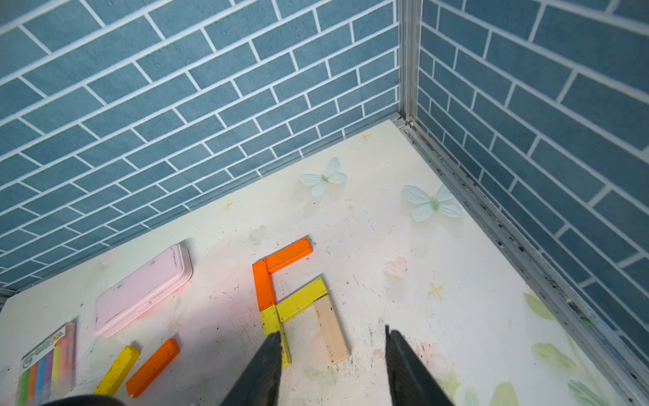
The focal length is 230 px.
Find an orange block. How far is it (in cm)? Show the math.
Location: (298, 250)
Edges: (267, 266), (309, 244)
Apparent span = sqrt((309 - 267)^2 + (266 - 244)^2) = 47 px
Real span: about 9.1 cm
Distance = focal length * real span / apparent span = 230 * 9.1 / 47 = 44.5 cm
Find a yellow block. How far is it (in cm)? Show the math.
Location: (303, 298)
Edges: (278, 314), (324, 284)
Apparent span = sqrt((324 - 278)^2 + (314 - 284)^2) = 55 px
Real span: about 9.0 cm
Distance = focal length * real span / apparent span = 230 * 9.0 / 55 = 37.6 cm
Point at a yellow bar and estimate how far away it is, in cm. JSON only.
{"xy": [271, 324], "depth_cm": 38.0}
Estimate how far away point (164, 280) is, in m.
0.470
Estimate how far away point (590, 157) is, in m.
0.257
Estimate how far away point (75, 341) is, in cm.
48.6
